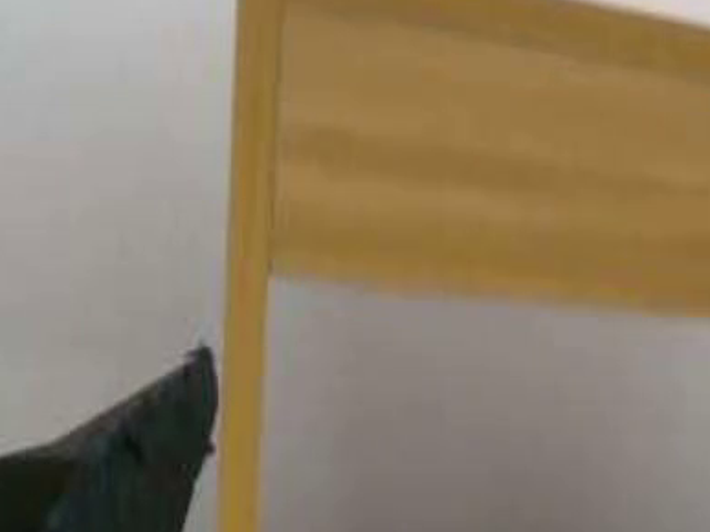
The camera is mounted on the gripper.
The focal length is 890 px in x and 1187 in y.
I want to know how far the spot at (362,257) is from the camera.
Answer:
339 mm.
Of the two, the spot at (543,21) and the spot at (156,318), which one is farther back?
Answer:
The spot at (156,318).
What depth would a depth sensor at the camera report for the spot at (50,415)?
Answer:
825 mm.
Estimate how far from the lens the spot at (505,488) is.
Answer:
883 mm.
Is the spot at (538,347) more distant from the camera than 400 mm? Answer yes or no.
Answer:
Yes.
